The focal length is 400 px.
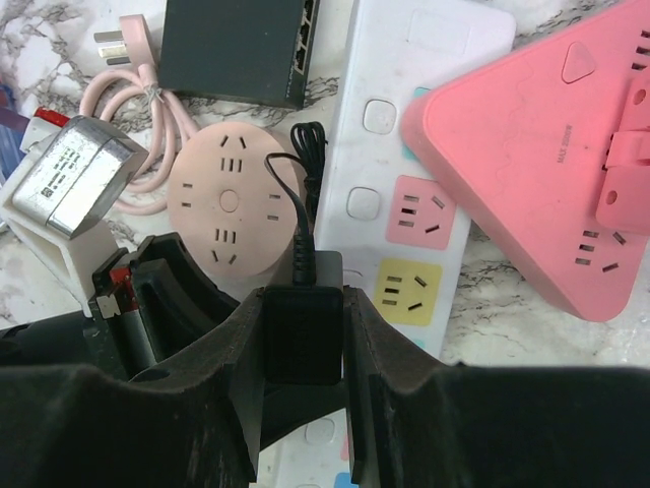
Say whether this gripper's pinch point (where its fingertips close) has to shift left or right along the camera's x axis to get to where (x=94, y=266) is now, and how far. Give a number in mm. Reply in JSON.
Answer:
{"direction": "left", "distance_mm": 91}

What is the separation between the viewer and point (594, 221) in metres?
0.171

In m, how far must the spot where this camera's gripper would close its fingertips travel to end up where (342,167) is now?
0.076

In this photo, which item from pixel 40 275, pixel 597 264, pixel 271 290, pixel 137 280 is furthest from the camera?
pixel 40 275

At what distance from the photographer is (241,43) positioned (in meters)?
0.244

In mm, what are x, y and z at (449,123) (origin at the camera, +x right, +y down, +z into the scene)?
(50, -51, 163)

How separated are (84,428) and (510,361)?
23.2cm

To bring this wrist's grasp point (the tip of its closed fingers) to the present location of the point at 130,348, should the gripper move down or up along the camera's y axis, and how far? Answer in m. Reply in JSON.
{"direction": "down", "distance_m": 0.022}

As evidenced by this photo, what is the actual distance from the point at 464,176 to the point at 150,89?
22.4 centimetres

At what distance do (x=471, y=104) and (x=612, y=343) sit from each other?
5.93 inches

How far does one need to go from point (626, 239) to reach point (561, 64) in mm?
81

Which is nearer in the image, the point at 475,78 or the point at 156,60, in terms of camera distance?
the point at 475,78

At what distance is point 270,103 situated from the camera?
251 millimetres

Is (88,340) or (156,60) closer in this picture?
(88,340)

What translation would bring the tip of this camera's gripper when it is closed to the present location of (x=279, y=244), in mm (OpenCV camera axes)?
(-23, -21, 93)

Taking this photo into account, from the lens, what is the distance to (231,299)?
222 millimetres

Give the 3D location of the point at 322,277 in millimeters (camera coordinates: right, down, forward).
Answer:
(-2, 10, 134)

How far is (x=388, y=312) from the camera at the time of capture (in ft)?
0.690

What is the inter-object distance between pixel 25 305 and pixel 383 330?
0.418 meters

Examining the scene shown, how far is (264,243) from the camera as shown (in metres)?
0.246

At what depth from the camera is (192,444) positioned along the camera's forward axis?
0.212 ft

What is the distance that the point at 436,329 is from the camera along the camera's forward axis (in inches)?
8.29

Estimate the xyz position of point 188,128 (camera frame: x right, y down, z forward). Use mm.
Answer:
(-97, -82, 276)

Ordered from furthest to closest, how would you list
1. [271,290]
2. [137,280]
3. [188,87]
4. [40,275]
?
[40,275]
[188,87]
[137,280]
[271,290]

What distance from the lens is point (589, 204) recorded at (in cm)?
16.9

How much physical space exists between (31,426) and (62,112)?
15.28 inches

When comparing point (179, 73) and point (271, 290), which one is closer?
point (271, 290)
